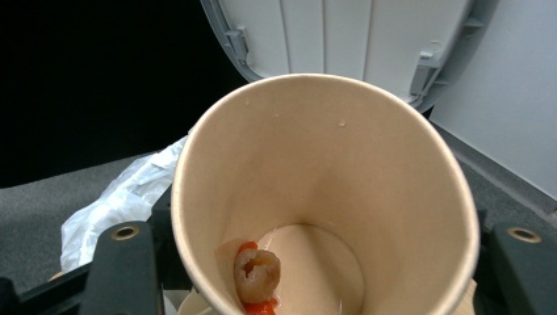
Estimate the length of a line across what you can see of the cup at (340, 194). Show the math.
Physical size ≈ 7.5 cm
Opposite edges: (172, 194), (470, 194)
Size in the image = 470 - 172 = 298 px
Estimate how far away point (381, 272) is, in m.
0.119
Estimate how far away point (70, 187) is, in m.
1.383
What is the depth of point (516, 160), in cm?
131.2
